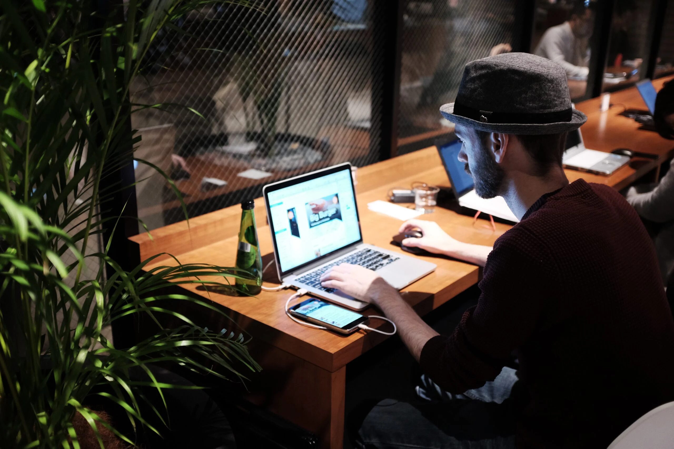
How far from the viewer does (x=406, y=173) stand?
277 centimetres

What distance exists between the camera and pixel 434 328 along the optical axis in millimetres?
2631

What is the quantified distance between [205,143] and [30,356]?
1127mm

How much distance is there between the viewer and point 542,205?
1.27 metres

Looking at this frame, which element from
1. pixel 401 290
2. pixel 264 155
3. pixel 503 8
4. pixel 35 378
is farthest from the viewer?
pixel 503 8

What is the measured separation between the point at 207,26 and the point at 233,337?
1.00 m

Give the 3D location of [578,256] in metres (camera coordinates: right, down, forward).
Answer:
(0.46, 0.06, 1.14)

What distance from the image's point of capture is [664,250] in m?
2.56

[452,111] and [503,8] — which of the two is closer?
[452,111]

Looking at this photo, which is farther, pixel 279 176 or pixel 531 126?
pixel 279 176

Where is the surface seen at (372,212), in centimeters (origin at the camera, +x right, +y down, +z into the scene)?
(14, -5, 231)

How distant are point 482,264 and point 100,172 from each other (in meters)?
1.19

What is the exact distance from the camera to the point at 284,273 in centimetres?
166

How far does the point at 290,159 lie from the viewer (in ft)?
7.79

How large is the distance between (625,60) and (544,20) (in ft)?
5.92

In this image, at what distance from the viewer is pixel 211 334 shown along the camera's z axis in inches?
58.9

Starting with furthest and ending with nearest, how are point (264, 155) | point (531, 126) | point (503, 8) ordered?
1. point (503, 8)
2. point (264, 155)
3. point (531, 126)

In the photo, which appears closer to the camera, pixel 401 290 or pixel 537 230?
pixel 537 230

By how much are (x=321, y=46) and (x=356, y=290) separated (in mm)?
1207

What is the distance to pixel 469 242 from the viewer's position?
202 cm

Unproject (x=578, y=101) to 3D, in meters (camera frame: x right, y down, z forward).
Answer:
(1.89, -0.96, 4.67)

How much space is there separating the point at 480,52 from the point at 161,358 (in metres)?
2.92

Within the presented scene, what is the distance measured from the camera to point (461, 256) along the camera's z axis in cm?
185
